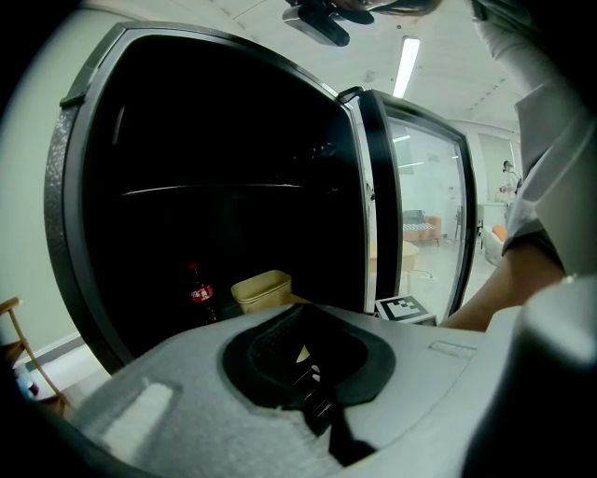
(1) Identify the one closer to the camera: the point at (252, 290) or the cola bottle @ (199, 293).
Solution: That's the cola bottle @ (199, 293).
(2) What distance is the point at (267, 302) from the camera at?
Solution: Roughly 32.8 centimetres from the viewpoint.
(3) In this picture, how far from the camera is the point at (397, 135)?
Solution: About 21.0 centimetres.
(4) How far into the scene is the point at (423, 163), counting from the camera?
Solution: About 23.6 centimetres from the camera.
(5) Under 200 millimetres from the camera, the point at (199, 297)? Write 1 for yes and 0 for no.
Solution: 0
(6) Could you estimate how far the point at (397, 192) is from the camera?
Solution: It's roughly 19.8 centimetres from the lens.
